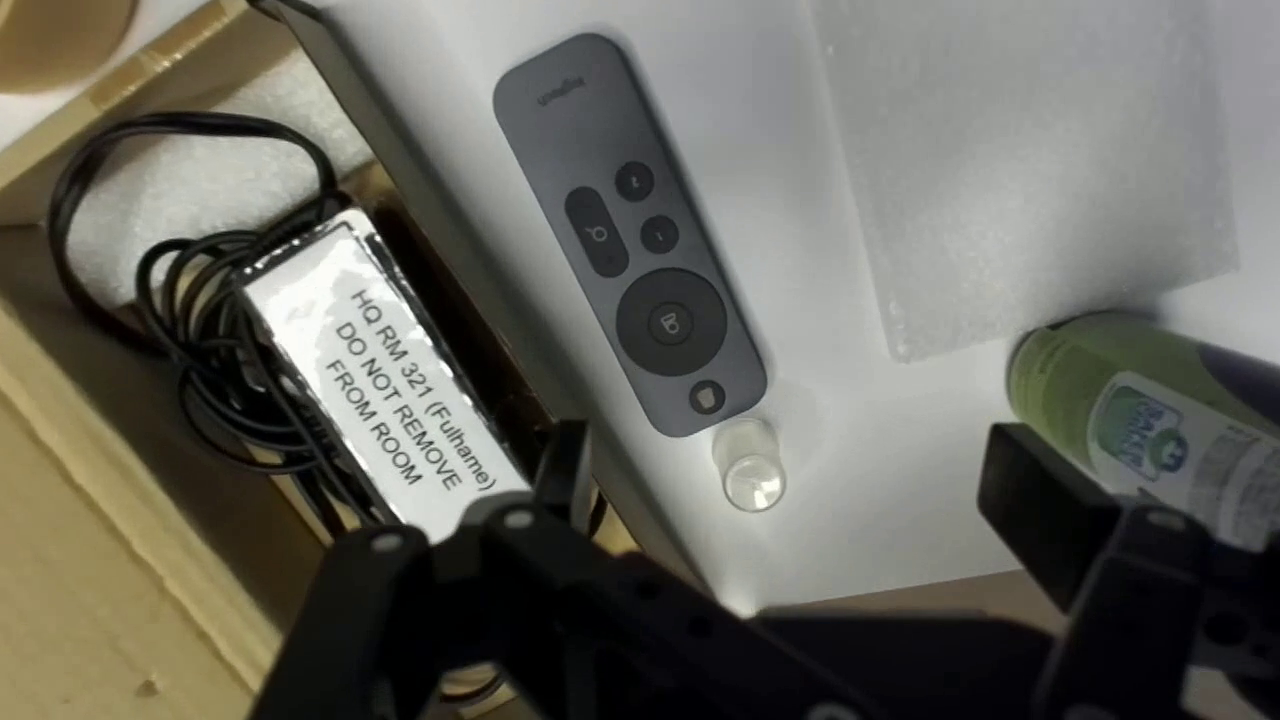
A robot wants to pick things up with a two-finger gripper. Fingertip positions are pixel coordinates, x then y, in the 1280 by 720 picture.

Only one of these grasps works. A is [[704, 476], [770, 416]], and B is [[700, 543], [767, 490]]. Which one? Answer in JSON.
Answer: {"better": "A", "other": "finger_hits_object"}

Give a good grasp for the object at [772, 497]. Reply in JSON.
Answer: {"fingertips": [[686, 467], [804, 441]]}

